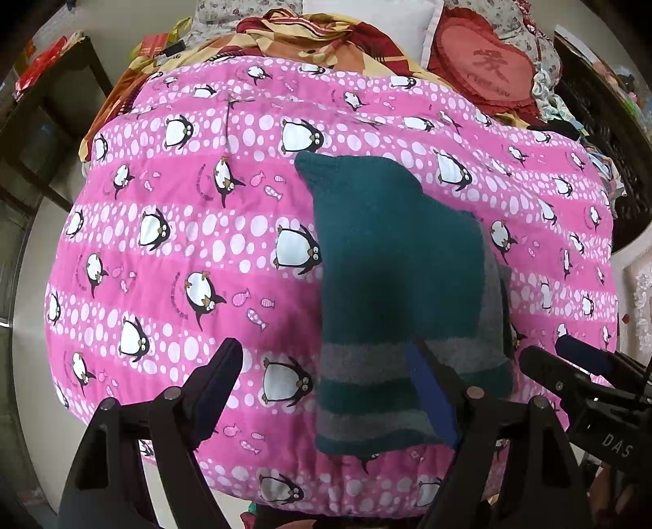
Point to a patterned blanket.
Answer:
[309, 36]

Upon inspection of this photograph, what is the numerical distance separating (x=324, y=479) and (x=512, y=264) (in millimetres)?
361

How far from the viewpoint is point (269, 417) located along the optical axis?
0.702 feet

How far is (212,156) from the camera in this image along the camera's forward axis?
0.857 feet

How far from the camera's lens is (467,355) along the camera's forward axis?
0.177m

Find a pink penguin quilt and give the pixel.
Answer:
(183, 252)

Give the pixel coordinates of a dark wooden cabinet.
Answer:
(44, 121)

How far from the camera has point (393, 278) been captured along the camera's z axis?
196 mm

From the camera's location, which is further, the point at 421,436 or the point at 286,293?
the point at 286,293

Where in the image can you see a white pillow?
(366, 16)

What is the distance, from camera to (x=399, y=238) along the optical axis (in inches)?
7.94

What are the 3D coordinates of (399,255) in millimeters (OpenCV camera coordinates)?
(62, -14, 199)

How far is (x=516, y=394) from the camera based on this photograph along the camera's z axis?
0.225 metres

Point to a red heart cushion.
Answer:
(484,68)

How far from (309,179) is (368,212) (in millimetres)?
79

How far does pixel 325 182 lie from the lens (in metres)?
0.230

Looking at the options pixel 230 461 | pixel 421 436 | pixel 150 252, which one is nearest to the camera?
pixel 421 436

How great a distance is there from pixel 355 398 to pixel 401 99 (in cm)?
46.5

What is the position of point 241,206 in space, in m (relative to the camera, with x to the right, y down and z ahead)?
(-0.091, -0.073, 0.259)

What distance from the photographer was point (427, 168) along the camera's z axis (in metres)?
0.261

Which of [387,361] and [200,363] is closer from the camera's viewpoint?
[387,361]

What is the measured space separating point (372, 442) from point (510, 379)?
0.434 ft
